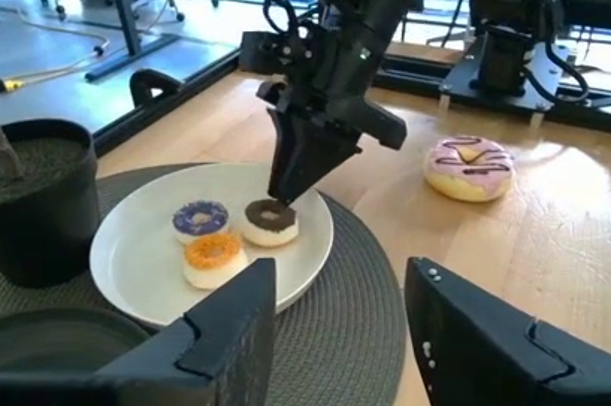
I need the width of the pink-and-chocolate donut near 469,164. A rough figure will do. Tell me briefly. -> Somewhere near 8 centimetres.
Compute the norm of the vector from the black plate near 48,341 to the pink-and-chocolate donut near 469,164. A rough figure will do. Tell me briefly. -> Somewhere around 38 centimetres.
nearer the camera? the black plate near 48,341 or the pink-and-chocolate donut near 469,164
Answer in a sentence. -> The black plate sits closer.
